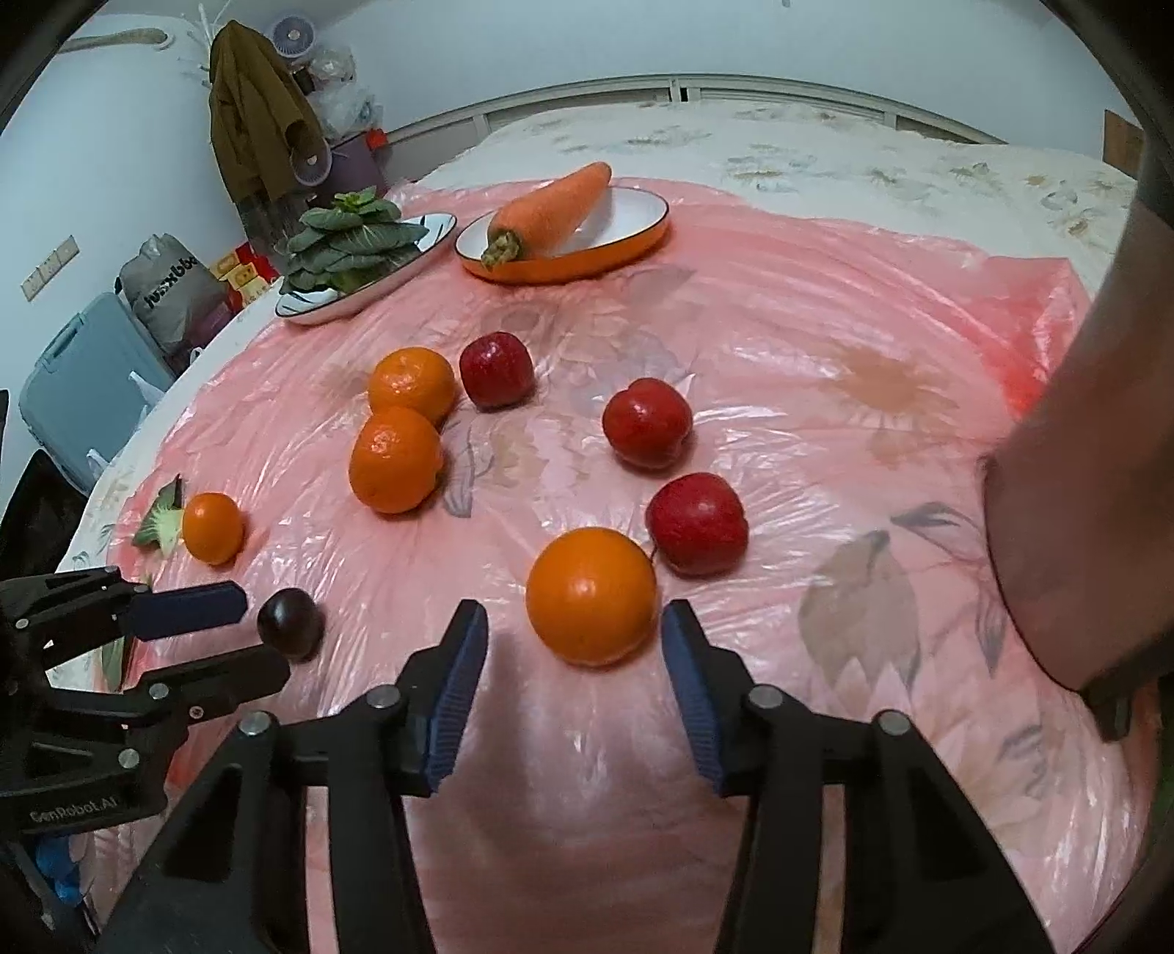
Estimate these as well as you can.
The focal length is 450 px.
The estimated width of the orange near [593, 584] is 3.9 centimetres.
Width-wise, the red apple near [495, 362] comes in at 3.3 centimetres.
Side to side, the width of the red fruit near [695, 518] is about 2.9 centimetres.
